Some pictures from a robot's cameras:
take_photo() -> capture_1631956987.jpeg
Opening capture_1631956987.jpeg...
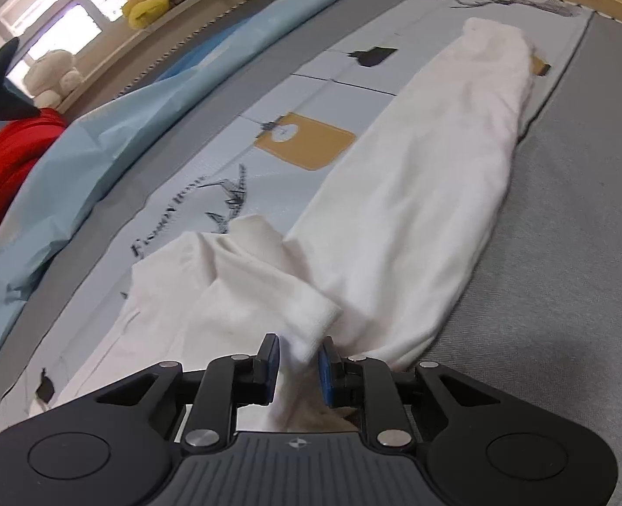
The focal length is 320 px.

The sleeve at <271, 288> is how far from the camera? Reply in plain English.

Approximately 6.4 inches.

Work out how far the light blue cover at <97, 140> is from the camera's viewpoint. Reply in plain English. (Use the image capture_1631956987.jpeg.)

17.6 inches or so.

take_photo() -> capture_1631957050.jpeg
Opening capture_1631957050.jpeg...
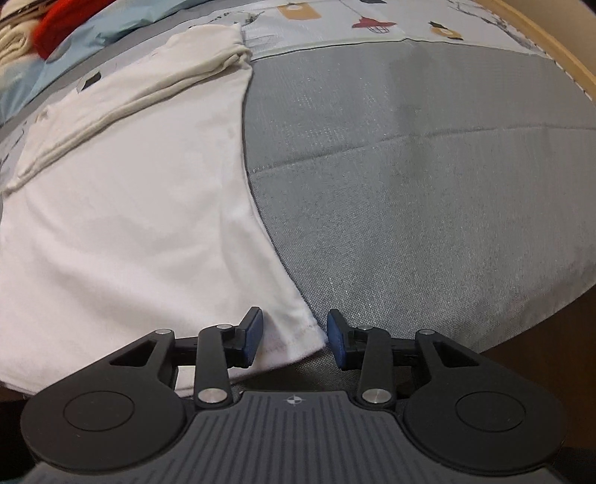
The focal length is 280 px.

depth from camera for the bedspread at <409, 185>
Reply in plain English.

It's 7.8 inches away.

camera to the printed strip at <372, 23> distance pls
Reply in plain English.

It's about 12.8 inches away.

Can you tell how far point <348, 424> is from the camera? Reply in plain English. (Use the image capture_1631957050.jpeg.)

Roughly 1.9 inches.

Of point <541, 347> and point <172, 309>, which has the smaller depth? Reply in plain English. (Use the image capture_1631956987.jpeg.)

Should be point <541, 347>.

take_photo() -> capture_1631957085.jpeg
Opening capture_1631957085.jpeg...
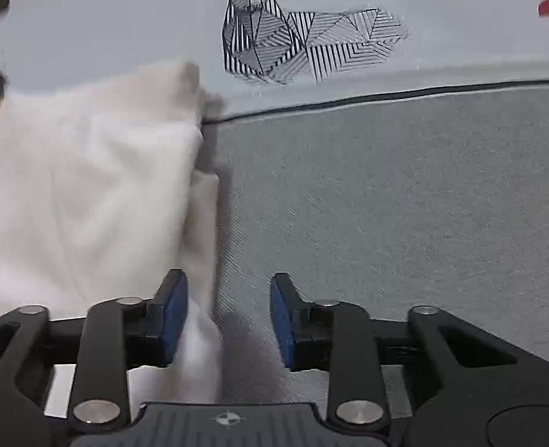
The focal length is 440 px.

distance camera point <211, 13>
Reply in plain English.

Maybe 12.0 inches.

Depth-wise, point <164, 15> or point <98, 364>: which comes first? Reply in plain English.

Point <98, 364> sits closer.

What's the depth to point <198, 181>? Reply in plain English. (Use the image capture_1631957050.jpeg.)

8.7 inches from the camera.

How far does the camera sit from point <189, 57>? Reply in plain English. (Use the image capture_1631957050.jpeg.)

Around 11.8 inches.

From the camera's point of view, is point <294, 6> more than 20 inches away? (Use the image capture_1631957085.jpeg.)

No

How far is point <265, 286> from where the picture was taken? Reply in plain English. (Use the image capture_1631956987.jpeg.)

Depth: 6.5 inches.

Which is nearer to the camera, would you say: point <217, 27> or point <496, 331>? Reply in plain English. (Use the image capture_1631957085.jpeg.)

Point <496, 331> is nearer the lens.

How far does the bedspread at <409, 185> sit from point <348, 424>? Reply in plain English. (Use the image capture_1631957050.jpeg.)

I get 7.4 inches.

